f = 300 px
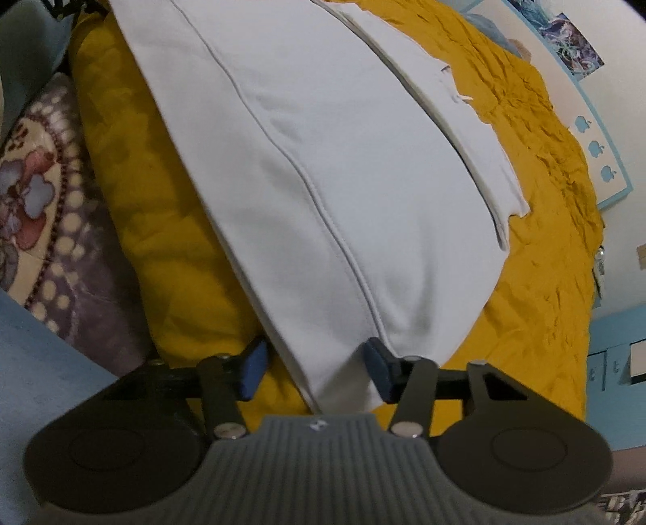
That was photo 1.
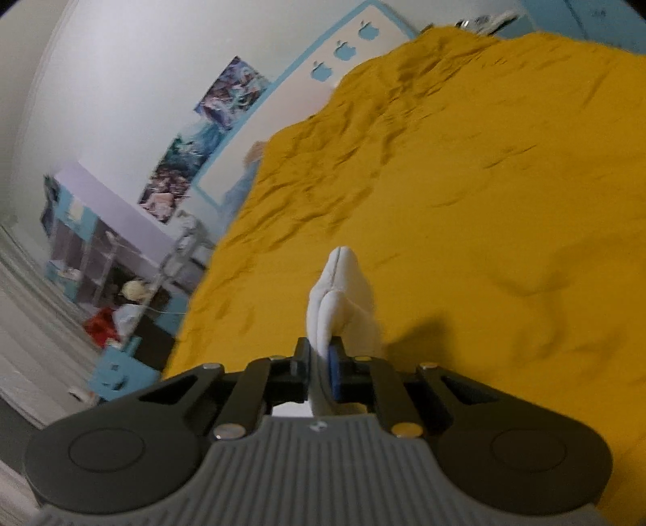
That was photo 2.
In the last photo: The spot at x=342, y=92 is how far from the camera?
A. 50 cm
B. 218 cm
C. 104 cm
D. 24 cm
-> C.
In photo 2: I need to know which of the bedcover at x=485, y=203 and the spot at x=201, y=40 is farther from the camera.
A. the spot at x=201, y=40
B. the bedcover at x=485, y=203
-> A.
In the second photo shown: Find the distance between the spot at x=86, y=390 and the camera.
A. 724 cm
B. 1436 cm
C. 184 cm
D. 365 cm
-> C.
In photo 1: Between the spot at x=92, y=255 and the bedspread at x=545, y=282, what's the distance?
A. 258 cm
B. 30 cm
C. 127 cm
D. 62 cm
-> D.
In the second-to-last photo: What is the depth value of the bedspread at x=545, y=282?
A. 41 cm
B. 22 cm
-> A.
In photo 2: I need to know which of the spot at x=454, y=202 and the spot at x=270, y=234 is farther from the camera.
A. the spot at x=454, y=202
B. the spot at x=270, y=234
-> B.
